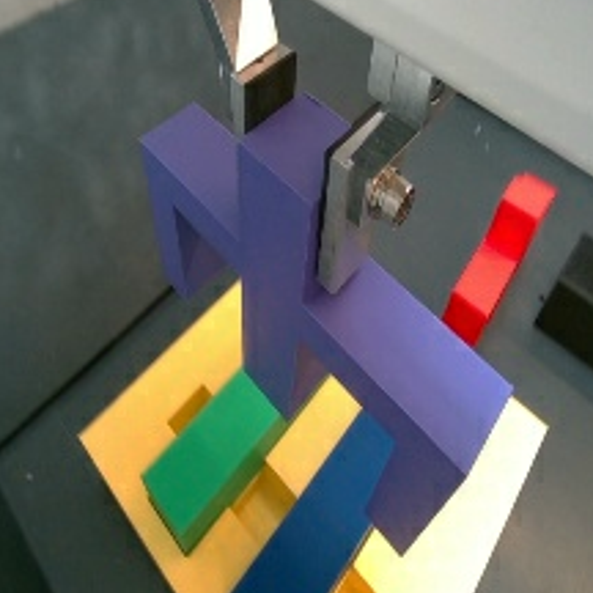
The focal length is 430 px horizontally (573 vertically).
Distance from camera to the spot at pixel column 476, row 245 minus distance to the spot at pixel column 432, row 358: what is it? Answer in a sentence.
Behind the spot at pixel column 432, row 358, at a greater camera distance, sits the spot at pixel column 476, row 245, by 33.5 cm.
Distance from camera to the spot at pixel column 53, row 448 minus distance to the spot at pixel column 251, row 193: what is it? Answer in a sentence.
Behind the spot at pixel column 251, row 193, at a greater camera distance, sits the spot at pixel column 53, row 448, by 19.6 cm.
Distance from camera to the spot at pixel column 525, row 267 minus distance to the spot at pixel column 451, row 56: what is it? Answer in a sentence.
Behind the spot at pixel column 451, row 56, at a greater camera distance, sits the spot at pixel column 525, row 267, by 39.1 cm.
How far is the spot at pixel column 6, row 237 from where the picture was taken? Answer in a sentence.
The spot at pixel column 6, row 237 sits 32.8 cm from the camera.
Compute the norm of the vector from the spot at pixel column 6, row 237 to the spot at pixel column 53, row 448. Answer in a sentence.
The direct distance between the spot at pixel column 6, row 237 and the spot at pixel column 53, row 448 works out to 13.2 cm.
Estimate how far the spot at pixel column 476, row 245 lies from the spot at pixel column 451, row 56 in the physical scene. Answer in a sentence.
The real-world distance between the spot at pixel column 451, row 56 and the spot at pixel column 476, row 245 is approximately 43.6 cm.
